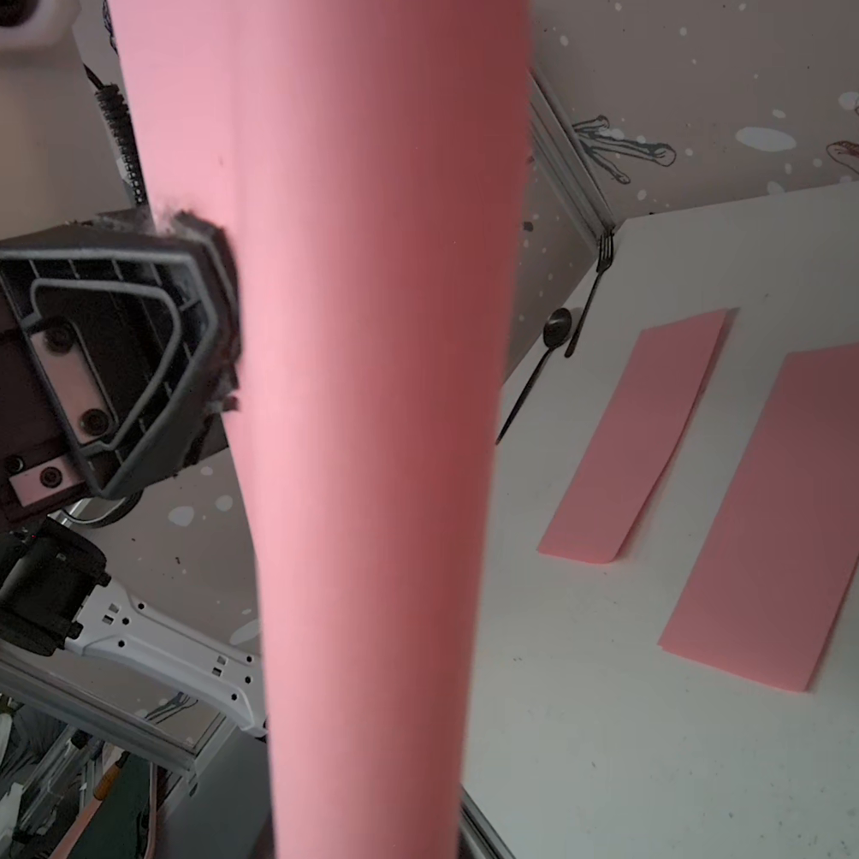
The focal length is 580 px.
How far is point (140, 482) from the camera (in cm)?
15.5
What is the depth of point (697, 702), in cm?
43.4
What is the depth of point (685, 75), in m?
0.679
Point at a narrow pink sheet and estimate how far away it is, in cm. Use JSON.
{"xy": [761, 599], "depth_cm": 44.3}
